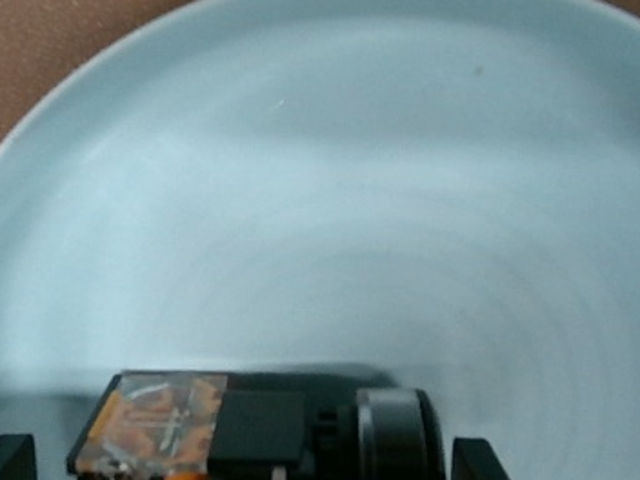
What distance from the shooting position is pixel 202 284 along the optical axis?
0.477ft

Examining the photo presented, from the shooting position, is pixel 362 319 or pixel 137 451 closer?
pixel 137 451

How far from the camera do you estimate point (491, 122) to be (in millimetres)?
134

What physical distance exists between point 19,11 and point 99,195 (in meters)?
0.04

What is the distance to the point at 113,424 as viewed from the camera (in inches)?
5.27

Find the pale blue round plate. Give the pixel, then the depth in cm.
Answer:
(464, 202), 14.0 cm

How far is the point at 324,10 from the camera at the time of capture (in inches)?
4.82

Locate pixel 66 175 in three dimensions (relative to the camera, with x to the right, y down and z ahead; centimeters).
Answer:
(-4.9, -1.2, 13.3)

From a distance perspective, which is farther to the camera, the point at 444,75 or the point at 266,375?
the point at 266,375

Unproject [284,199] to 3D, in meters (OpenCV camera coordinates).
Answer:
(-0.007, -0.008, 0.140)

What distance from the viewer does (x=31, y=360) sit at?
146 millimetres

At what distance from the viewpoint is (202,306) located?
147 millimetres

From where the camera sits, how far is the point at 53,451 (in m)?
0.15

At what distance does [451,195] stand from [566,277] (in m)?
0.03

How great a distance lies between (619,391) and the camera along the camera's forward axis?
151 millimetres

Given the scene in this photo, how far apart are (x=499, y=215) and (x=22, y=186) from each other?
9.2 cm

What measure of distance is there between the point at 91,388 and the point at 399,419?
0.07 meters
